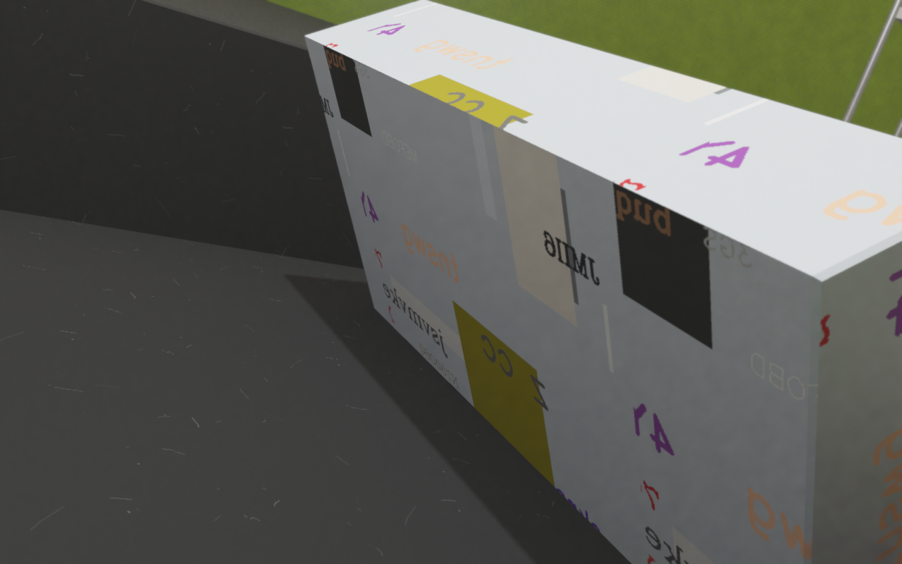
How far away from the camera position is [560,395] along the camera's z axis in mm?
195

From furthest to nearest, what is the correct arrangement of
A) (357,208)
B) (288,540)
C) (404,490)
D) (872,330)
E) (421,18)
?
(357,208) → (421,18) → (404,490) → (288,540) → (872,330)

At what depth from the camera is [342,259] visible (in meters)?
0.340

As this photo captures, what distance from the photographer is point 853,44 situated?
11.330 ft

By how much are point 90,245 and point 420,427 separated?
0.394 ft

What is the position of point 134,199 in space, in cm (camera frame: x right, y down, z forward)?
(-10.2, -2.7, 29.5)

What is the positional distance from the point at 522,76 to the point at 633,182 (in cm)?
6.1

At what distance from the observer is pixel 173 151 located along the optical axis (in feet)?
0.968

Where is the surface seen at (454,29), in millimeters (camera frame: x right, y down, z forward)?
(1, -66, 237)

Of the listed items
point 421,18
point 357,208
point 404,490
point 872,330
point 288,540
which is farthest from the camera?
point 357,208

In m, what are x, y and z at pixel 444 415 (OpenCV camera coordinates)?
(-0.002, 0.035, 0.238)

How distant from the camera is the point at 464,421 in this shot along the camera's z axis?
0.783 ft

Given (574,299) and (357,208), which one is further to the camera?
(357,208)

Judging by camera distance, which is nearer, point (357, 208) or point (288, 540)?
point (288, 540)

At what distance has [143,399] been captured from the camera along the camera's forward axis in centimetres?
19.4

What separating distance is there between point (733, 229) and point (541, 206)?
50 millimetres

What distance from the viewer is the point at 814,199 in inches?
5.06

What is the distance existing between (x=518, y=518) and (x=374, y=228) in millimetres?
105

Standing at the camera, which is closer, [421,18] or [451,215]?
[451,215]

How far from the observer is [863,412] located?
0.421 feet

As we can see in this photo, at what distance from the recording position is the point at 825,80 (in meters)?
3.486

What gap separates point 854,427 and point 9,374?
0.516 feet

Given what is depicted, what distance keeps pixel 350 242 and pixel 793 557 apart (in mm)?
226
